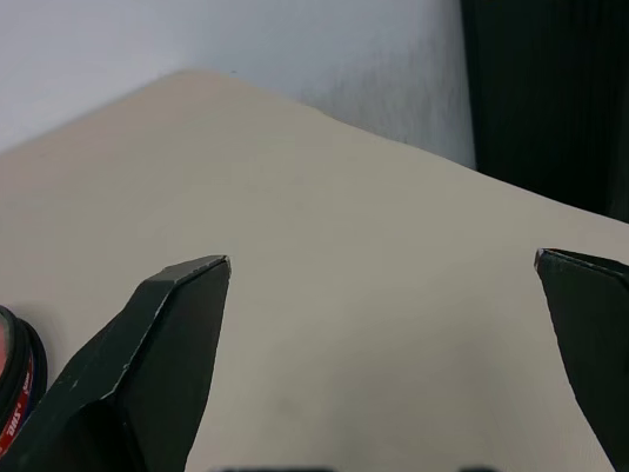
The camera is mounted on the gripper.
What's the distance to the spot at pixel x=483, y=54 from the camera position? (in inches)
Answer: 36.0 in
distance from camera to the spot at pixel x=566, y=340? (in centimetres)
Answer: 9.2 cm
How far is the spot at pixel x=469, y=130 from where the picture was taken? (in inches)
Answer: 42.6 in
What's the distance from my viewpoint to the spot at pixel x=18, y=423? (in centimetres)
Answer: 23.0 cm
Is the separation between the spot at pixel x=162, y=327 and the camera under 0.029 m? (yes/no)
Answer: no
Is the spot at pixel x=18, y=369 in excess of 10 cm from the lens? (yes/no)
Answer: yes
